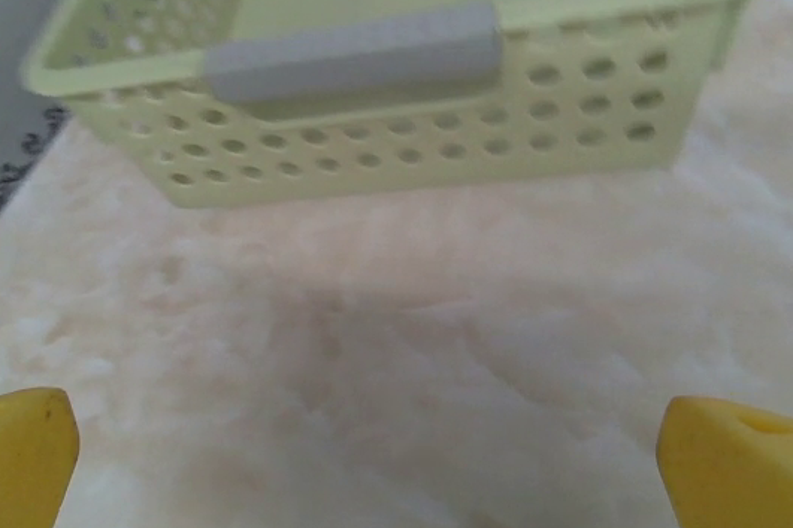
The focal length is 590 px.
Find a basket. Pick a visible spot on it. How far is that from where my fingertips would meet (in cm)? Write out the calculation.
Where the fingertips would meet: at (367, 423), depth ≈ 9.4 cm
Basket: at (244, 6), depth ≈ 32.0 cm
Forward = object depth - fingertip depth = 32.0 - 9.4 = 22.6 cm
Right of the fingertips ≈ -6.5 cm
Down from the fingertips ≈ -14.5 cm
Distance = √(forward² + right² + down²) = √(22.6² + (-6.5)² + (-14.5)²) = 27.6 cm
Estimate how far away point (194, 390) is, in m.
0.197
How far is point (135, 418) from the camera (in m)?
0.196
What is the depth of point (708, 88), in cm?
21.5
